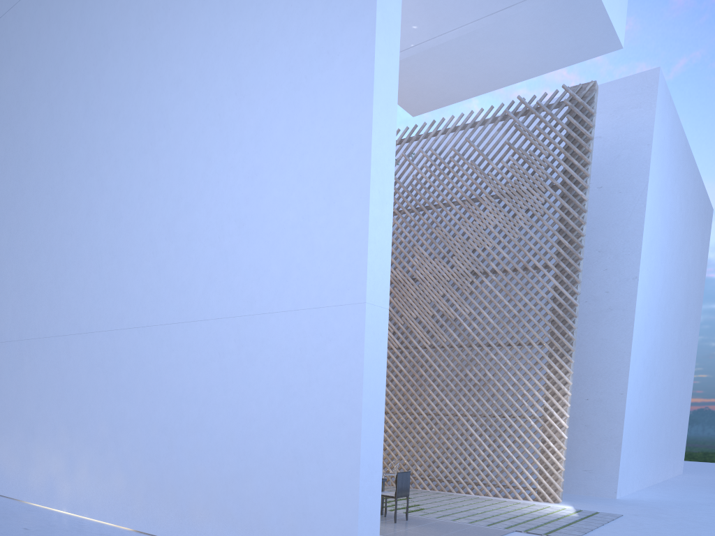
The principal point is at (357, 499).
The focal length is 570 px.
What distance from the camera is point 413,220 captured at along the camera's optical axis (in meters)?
6.62

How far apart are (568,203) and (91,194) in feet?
14.8

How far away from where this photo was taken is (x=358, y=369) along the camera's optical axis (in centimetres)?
275

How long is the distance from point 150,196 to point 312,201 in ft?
4.54

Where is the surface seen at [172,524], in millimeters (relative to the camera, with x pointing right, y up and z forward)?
(-1217, -168, 3772)

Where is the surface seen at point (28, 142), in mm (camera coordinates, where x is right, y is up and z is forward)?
(-2532, 2746, 4428)

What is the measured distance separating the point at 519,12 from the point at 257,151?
9.67ft

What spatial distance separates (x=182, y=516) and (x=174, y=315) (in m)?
1.26

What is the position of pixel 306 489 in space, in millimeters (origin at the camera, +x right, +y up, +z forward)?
(-270, 49, 3025)

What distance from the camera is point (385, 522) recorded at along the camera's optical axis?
4678 mm

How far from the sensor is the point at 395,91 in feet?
8.78

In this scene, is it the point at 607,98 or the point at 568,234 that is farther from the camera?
the point at 607,98

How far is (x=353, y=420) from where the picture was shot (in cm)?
279

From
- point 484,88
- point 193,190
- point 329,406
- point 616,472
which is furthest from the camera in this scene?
point 616,472

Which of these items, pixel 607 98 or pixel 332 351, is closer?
pixel 332 351

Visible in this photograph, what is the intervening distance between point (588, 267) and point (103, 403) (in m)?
5.55

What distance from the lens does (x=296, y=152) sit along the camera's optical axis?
2850 millimetres

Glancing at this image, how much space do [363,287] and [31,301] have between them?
11.0 ft

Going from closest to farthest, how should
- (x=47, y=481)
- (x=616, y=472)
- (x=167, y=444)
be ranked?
(x=167, y=444)
(x=47, y=481)
(x=616, y=472)

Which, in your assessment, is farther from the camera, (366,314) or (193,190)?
(193,190)

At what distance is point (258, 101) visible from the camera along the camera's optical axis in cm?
297

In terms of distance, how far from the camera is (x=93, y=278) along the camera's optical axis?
406 centimetres

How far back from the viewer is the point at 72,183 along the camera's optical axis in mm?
4112
